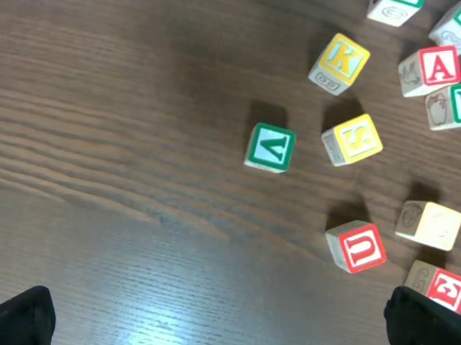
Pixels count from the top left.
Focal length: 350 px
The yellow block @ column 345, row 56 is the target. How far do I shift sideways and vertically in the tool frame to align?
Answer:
The gripper should go 0.097m right and 0.045m up.
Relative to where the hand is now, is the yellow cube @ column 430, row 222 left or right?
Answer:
Hmm, right.
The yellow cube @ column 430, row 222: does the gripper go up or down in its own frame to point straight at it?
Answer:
The gripper should go down.
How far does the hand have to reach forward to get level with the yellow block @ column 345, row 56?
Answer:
0.204m from the fingertips.
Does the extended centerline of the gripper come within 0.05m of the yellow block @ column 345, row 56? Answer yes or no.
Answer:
No
